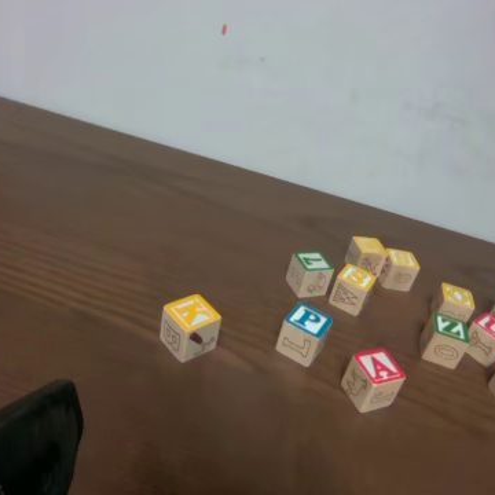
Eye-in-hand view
required jaw opening for the wooden cube seen at (373, 380):
4.1 centimeters
the blue-faced cube seen at (305, 323) - width:
3.2 centimeters
depth reading for the blue-faced cube seen at (305, 323):
32.7 centimeters
